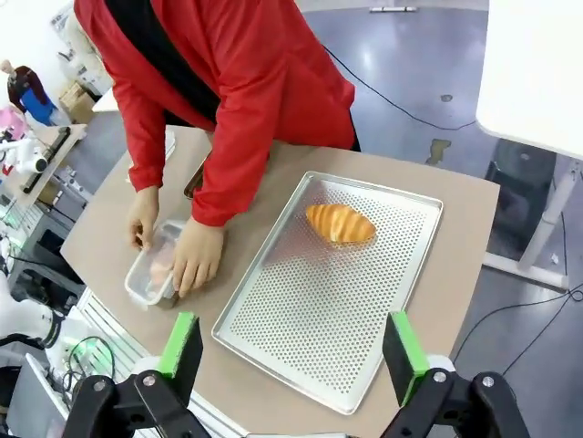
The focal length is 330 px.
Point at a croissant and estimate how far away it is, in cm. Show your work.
Location: (337, 223)
Edges: (310, 223), (371, 223)
Apparent span = 371 − 310 = 61 px
Real span ≈ 11.8 cm
Depth = focal length × real span / apparent span = 330 × 11.8 / 61 = 63.8 cm
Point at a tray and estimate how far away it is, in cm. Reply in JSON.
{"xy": [304, 315], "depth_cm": 56.6}
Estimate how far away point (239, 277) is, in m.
0.658
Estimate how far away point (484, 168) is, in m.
1.550
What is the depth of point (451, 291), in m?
0.492
